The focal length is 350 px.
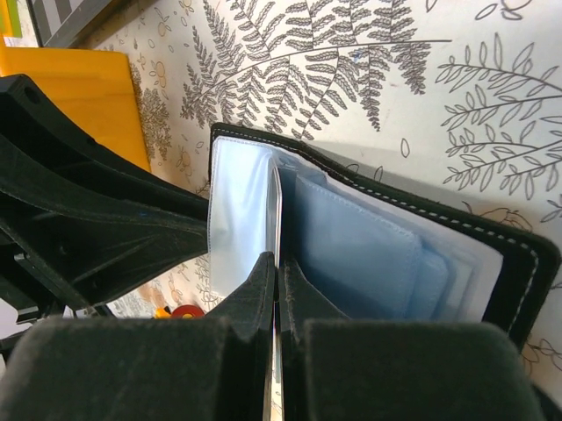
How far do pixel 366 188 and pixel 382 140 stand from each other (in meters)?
0.018

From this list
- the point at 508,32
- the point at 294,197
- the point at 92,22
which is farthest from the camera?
the point at 92,22

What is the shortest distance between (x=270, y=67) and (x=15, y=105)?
0.357ft

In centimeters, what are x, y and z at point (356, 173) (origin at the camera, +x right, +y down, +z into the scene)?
(2.9, -1.6, 13.5)

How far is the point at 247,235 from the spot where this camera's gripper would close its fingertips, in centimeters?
4.0

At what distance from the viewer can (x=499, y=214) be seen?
10.2 centimetres

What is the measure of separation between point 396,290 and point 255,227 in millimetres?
81

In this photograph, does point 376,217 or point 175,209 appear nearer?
point 376,217

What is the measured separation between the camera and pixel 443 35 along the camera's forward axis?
0.100 meters

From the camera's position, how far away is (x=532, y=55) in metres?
0.087

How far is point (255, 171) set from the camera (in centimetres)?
16.8

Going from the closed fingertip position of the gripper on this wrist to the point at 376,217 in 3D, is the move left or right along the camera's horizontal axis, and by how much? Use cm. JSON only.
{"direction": "right", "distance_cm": 3.5}

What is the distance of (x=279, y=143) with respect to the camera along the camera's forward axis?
6.26 inches

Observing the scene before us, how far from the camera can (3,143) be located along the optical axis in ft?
0.424

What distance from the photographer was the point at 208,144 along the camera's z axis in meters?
0.204

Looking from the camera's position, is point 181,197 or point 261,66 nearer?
point 261,66

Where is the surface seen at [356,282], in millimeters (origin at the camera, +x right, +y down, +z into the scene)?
(29, 27, 135)

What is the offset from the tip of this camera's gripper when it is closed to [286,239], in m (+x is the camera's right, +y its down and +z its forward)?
(0.004, -0.008, 0.010)

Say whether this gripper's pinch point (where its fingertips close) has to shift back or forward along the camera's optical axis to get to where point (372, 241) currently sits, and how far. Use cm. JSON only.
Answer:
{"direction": "back", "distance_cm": 2.5}

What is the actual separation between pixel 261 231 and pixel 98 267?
8.2 cm

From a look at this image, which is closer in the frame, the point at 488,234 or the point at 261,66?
the point at 488,234

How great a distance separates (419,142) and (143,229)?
133mm

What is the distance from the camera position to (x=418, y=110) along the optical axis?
0.365 ft

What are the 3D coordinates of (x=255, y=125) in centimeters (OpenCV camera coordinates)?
(-1.3, -4.4, 17.0)

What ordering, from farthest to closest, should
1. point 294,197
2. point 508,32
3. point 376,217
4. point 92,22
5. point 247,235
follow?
point 92,22 > point 247,235 > point 294,197 > point 376,217 > point 508,32

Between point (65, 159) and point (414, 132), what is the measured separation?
0.153 meters

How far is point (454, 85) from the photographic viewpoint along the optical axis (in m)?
0.102
